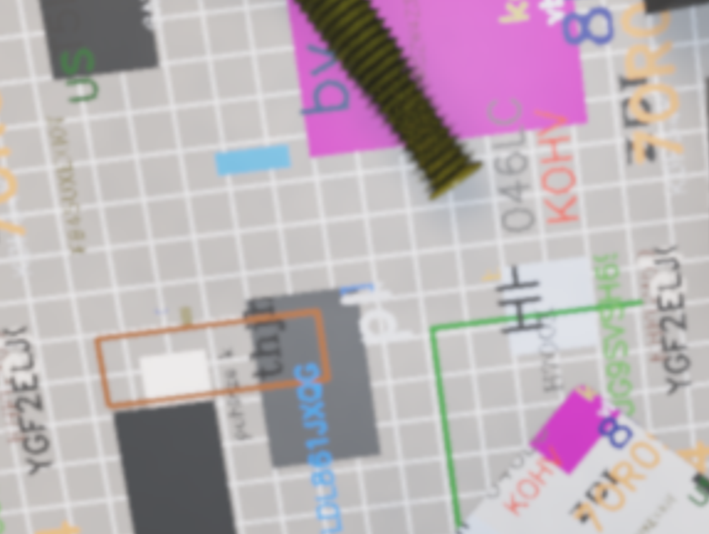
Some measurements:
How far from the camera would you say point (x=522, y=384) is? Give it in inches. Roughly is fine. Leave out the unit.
10
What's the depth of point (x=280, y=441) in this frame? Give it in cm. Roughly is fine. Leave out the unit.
26
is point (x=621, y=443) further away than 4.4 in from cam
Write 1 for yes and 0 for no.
1
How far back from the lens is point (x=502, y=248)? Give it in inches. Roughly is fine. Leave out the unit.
10
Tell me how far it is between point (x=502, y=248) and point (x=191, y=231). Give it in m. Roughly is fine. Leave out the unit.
0.08
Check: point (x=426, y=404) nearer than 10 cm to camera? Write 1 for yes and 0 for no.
0
